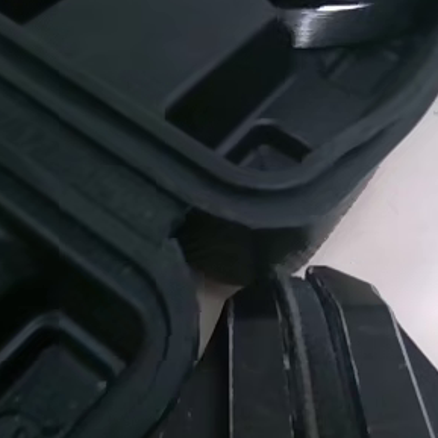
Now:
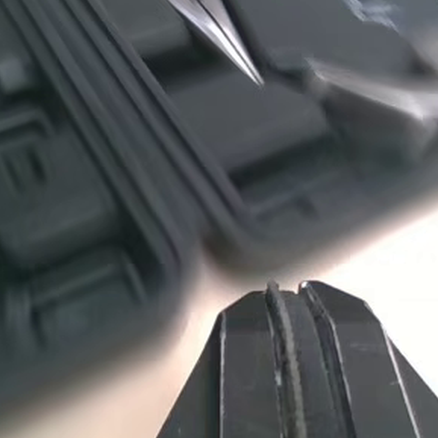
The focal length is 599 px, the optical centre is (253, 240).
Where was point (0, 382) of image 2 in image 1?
out of view
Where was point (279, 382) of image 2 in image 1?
on the gripper
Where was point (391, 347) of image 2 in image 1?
on the gripper
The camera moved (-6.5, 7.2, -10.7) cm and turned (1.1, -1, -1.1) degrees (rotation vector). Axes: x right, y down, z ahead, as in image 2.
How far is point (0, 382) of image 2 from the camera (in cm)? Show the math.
Match in image 1: out of view, so can't triangulate
Depth ≈ 12.5 cm
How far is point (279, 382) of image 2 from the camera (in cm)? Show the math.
Match in image 1: it moves with the camera, so can't triangulate
Depth ≈ 6.8 cm
